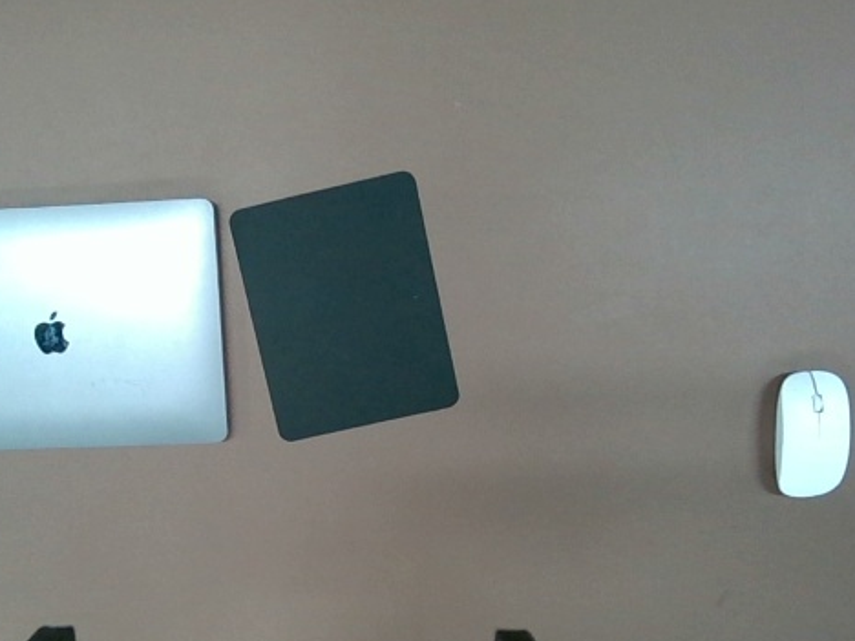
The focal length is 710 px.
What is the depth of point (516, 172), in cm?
60.3
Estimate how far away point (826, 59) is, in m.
0.588
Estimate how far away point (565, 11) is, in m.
0.585
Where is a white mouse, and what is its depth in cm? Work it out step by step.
Position in the image: (812, 437)
Edges: (812, 371), (812, 495)
Size in the image = 495 − 371 = 124 px
True size ≈ 11.1 cm
Distance = focal length × true size ÷ size in the image = 710 × 11.1 ÷ 124 = 63.6 cm
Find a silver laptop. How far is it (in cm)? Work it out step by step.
Position in the image: (44, 327)
Edges: (42, 208), (55, 446)
Size in the image = √((55 − 42)² + (446 − 208)²) = 238 px
True size ≈ 20.8 cm
Distance = focal length × true size ÷ size in the image = 710 × 20.8 ÷ 238 = 62.1 cm
